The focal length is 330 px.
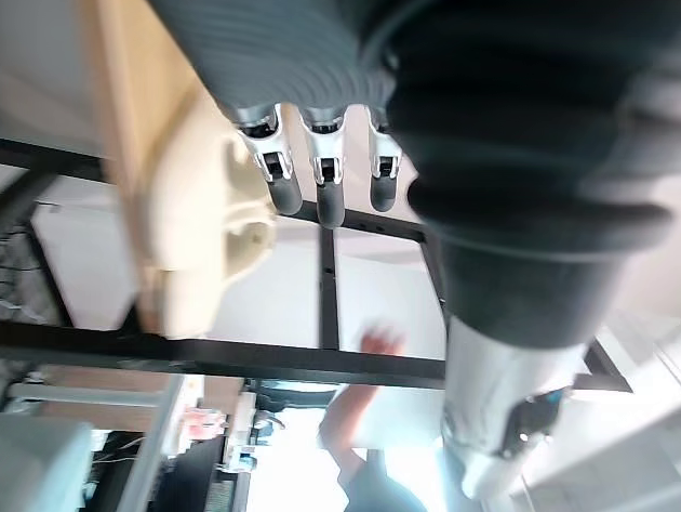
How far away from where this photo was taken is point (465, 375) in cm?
7.0

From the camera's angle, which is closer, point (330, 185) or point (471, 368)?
point (471, 368)

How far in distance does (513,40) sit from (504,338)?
0.155 ft

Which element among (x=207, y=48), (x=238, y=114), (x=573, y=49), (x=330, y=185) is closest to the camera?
(x=573, y=49)

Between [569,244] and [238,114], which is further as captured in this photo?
[238,114]

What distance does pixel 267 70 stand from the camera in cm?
6.2

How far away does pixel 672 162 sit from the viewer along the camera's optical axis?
1.59 inches

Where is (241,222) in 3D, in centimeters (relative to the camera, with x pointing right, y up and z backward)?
(-9.6, 3.3, -32.2)

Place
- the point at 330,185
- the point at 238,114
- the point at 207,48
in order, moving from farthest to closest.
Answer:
the point at 330,185
the point at 238,114
the point at 207,48

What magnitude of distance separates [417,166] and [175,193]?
0.627 feet

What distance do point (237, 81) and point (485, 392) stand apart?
0.083 meters

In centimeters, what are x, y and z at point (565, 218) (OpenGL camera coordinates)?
(3.1, 0.5, -4.3)

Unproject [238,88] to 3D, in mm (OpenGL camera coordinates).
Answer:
(-22, 36, -71)

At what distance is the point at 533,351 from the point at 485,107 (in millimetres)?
43

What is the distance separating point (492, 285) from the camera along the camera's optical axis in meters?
0.055

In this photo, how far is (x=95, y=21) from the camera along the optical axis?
13.9 cm

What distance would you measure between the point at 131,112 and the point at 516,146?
0.606 ft

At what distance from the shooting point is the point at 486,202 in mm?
48

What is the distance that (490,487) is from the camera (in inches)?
3.16

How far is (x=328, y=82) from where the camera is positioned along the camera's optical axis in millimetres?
61

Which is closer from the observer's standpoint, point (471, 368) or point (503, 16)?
point (503, 16)

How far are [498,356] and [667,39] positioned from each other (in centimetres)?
5.2

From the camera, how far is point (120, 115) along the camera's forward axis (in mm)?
163
